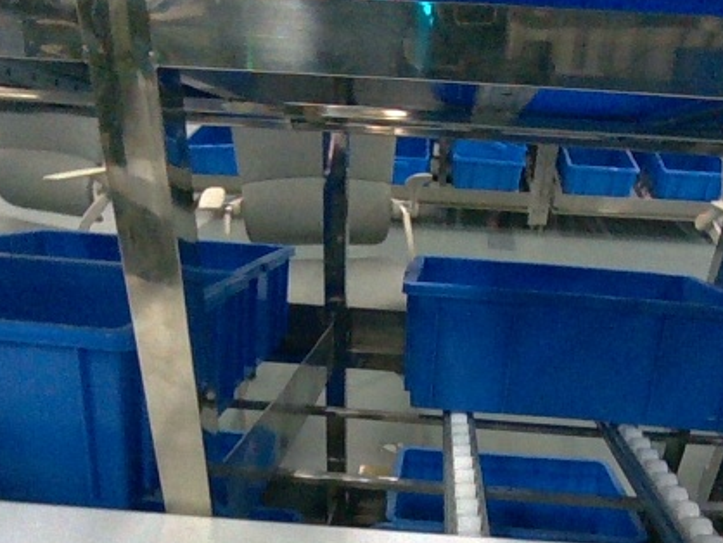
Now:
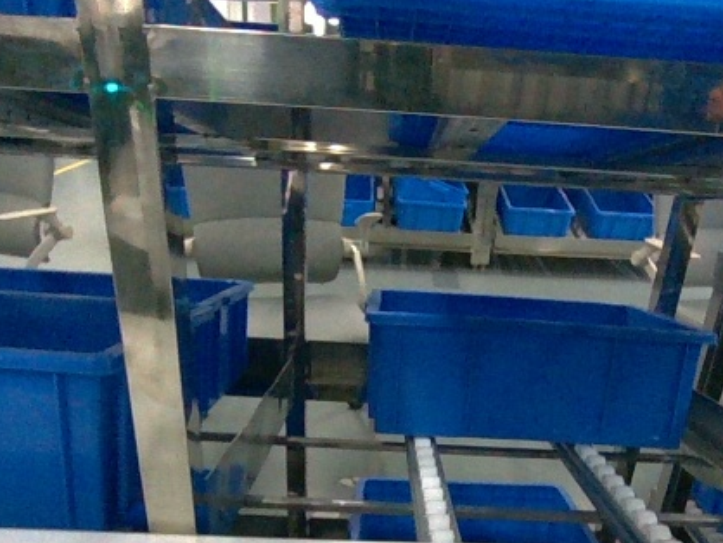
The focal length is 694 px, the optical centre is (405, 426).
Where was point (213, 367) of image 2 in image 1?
[249, 334]
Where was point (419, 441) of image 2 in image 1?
[455, 417]
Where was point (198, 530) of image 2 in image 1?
[214, 511]
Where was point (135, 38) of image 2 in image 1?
[138, 5]
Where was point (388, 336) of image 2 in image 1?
[425, 308]
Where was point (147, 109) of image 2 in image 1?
[150, 77]
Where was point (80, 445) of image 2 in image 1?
[101, 420]
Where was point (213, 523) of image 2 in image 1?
[237, 498]
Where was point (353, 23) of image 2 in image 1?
out of view
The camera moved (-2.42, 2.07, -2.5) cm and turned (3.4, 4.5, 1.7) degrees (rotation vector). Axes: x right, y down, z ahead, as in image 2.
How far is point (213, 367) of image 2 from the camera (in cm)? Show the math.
Same point in image 1: (249, 334)
Lens distortion: small
Without the rotation = (249, 334) rotated by (-3.4, -4.5, -1.7) degrees = (190, 380)
Parallax in x = 190 - 213 = -23 px
Pixels from centre = 190 - 405 = -215 px
Depth = (focal length * move right - pixels from centre * move ahead) / parallax = (694 * (-2.42) - (-215) * (-2.5)) / (-23) = (-1679.48 - 537.5) / (-23) = -2216.98 / (-23) = 96.4 cm
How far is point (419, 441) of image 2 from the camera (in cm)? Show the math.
Same point in image 1: (455, 417)
Lens distortion: small
Without the rotation = (455, 417) rotated by (-3.4, -4.5, -1.7) degrees = (401, 458)
Parallax in x = 401 - 419 = -18 px
Pixels from centre = 401 - 405 = -4 px
Depth = (focal length * move right - pixels from centre * move ahead) / parallax = (694 * (-2.42) - (-4) * (-2.5)) / (-18) = (-1679.48 - 10) / (-18) = -1689.48 / (-18) = 93.9 cm
